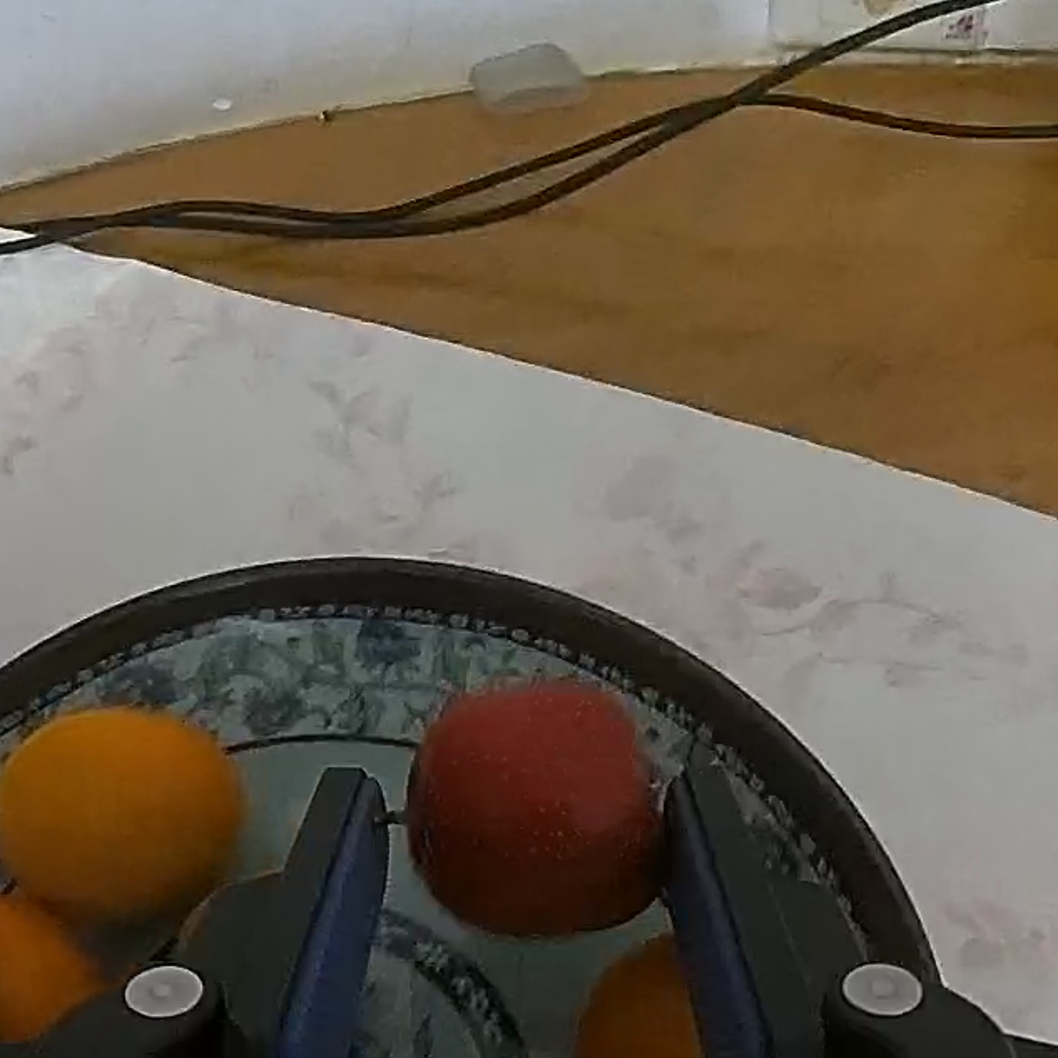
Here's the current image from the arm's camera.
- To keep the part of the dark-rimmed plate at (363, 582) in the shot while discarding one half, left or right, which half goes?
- right
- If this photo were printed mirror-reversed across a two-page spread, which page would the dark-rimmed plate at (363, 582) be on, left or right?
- right
